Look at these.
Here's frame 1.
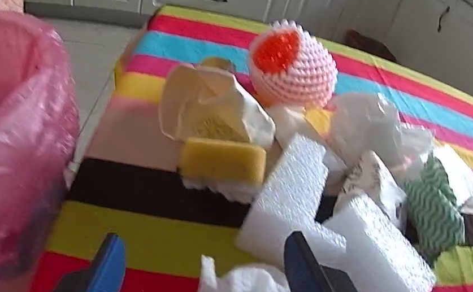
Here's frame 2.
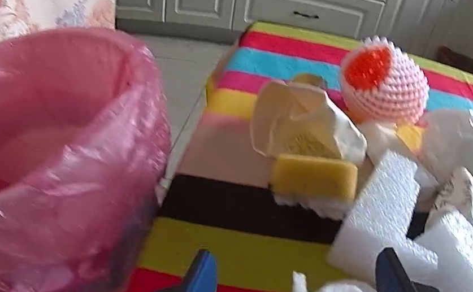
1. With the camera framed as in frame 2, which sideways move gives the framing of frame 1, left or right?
right
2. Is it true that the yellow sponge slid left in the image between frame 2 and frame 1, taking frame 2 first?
yes
